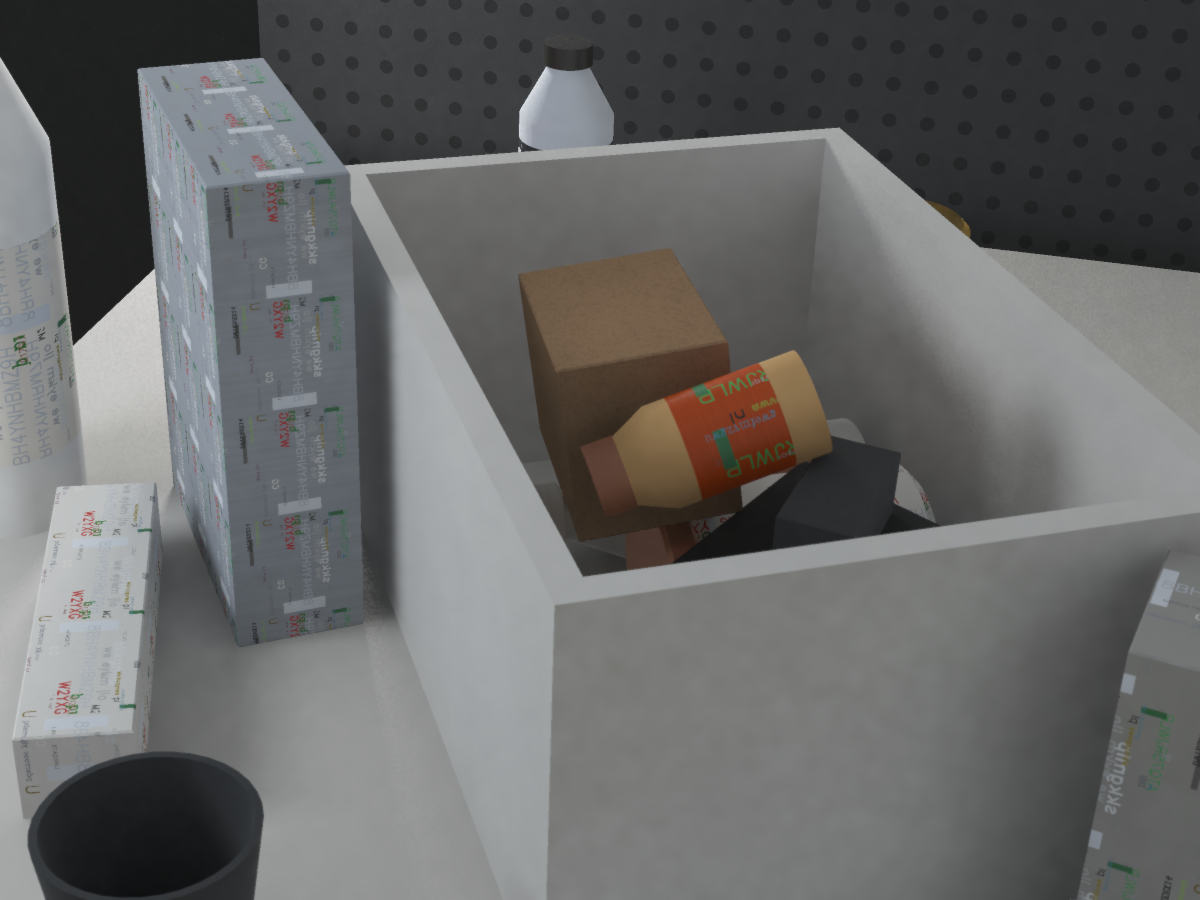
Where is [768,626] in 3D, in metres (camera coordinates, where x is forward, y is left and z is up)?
(0.622, -0.055, -0.057)

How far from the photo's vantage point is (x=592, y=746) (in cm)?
62.4

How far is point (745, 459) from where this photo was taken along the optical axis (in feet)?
2.427

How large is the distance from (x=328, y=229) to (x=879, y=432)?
0.308 m

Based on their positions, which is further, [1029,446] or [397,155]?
[397,155]

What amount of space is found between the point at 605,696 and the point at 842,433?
13.48 inches

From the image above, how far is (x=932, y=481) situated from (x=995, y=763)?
0.229m

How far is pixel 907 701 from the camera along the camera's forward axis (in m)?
0.657

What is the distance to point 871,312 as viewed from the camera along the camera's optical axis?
36.80 inches

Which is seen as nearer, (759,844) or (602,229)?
(759,844)

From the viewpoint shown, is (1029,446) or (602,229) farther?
(602,229)

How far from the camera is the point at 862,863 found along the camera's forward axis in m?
0.689

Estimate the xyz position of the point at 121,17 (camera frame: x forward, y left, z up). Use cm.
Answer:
(200.9, 50.1, 45.3)

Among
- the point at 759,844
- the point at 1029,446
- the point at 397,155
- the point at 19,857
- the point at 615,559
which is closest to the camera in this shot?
the point at 759,844

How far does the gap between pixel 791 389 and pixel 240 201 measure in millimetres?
229

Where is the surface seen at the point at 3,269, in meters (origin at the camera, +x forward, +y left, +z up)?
(0.863, 0.268, 0.081)

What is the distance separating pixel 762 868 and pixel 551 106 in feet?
1.979

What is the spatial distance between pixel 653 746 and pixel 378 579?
0.304 meters

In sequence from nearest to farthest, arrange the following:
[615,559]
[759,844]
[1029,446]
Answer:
[759,844]
[1029,446]
[615,559]

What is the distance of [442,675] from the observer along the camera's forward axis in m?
0.787

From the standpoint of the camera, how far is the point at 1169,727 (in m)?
0.607

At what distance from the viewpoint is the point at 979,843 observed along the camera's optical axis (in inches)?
27.65

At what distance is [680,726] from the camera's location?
63.1 cm
